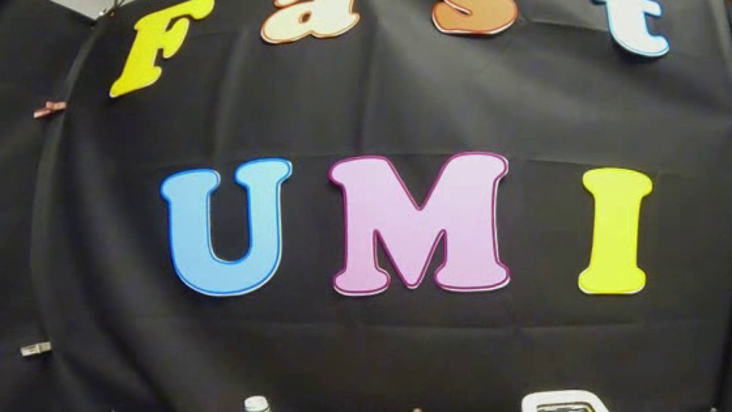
please estimate depth for the surface at (400, 118)
Answer in mm. A rough figure will do. Answer in a sentence.
The camera is 962 millimetres from the surface at (400, 118).
What's the range from the camera to the surface at (327, 267), in mm? A rough figure will do. Answer in a sentence.
I'd say 932 millimetres.
Is the surface at (522, 318) less than 1300 millimetres away from where the picture was taken? (yes/no)
yes
